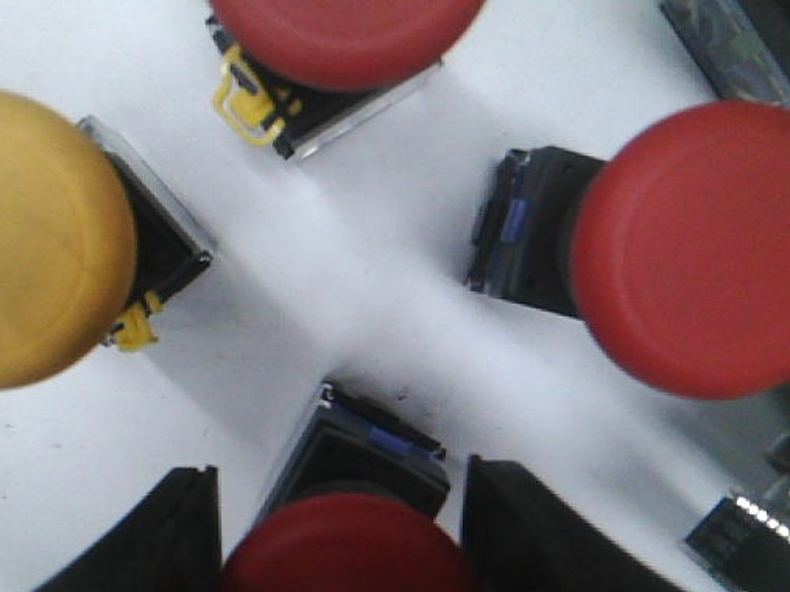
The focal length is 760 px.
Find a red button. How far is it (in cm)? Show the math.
Pixel: (705, 237)
Opposite edges: (703, 106), (703, 396)
Span in the image = 396 − 106 = 290 px
True span ≈ 3.7 cm
Depth = focal length × true span ÷ span in the image = 760 × 3.7 ÷ 290 = 9.7 cm
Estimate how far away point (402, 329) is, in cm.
17.3
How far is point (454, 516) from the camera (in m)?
0.180
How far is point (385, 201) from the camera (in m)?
0.169
